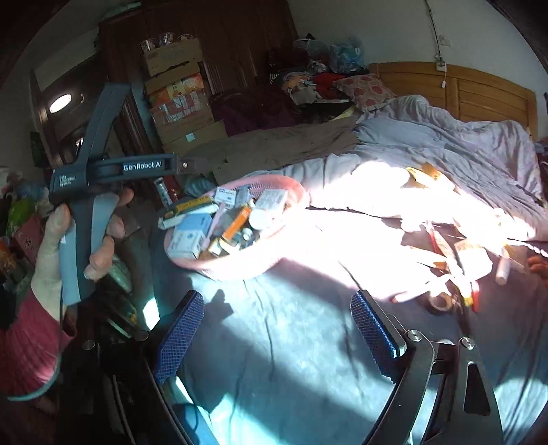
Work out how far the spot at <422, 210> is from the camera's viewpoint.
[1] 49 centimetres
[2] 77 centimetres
1
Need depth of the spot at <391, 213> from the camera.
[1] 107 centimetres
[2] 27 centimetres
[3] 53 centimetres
3
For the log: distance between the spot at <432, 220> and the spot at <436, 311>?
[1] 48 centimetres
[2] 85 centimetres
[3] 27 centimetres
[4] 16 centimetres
3
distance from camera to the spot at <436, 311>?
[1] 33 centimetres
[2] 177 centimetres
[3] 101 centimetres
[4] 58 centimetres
1
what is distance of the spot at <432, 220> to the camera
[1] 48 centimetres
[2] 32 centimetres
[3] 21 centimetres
1
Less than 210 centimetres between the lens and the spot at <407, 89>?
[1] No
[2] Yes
2
